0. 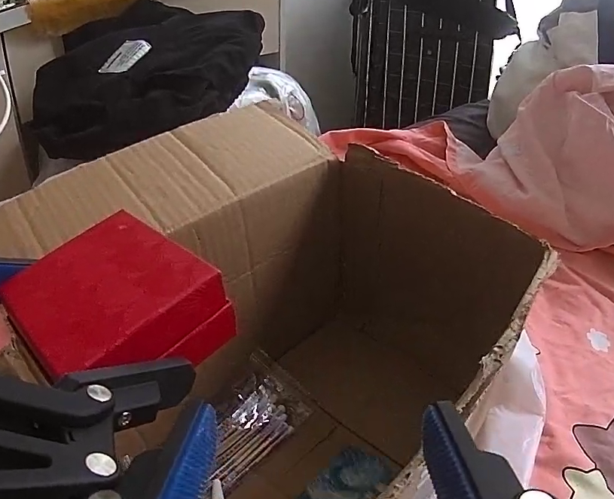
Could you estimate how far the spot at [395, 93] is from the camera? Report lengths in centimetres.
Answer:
94.4
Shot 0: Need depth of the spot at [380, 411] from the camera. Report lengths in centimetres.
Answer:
31.6
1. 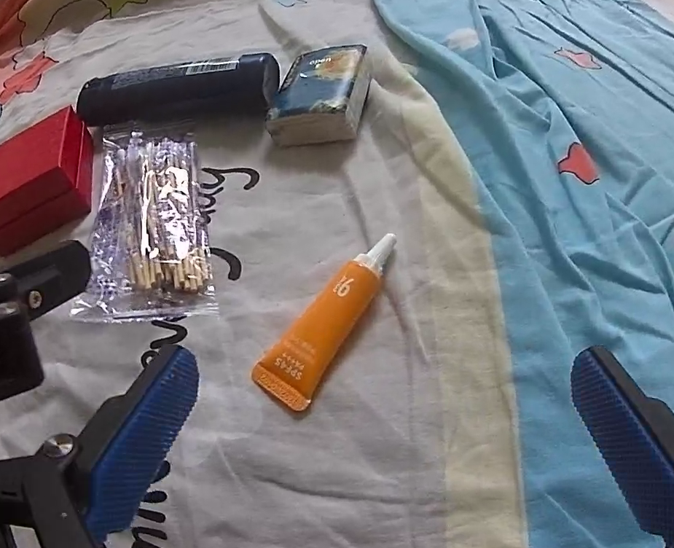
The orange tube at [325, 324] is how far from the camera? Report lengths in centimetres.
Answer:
15.7
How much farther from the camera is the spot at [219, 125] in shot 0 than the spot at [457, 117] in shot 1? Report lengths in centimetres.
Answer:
10.2
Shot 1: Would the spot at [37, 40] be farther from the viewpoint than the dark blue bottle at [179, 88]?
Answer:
Yes.
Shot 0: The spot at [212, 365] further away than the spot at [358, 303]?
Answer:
No.
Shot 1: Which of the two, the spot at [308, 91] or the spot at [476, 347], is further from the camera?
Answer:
spot at [308, 91]
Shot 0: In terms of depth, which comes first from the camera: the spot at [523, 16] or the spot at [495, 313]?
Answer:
spot at [495, 313]
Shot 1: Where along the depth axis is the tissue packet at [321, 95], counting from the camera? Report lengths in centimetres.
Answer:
20.9
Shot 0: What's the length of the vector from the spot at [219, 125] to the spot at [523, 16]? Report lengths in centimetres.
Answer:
91.0
